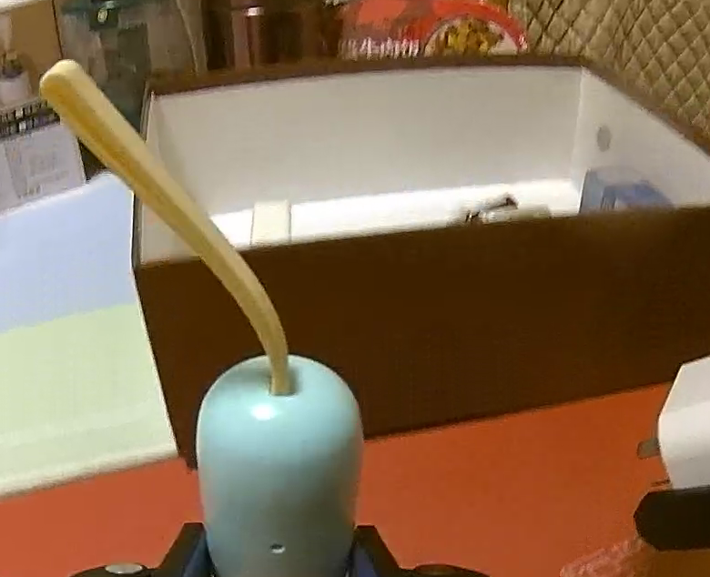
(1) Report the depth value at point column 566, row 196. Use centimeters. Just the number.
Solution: 54.6
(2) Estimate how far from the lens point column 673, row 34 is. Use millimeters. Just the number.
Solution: 789
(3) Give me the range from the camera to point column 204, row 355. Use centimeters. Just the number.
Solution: 28.2
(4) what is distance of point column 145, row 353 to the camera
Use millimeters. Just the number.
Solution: 385
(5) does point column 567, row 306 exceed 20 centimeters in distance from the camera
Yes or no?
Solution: yes
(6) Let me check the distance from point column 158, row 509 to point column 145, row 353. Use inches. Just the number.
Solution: 4.5
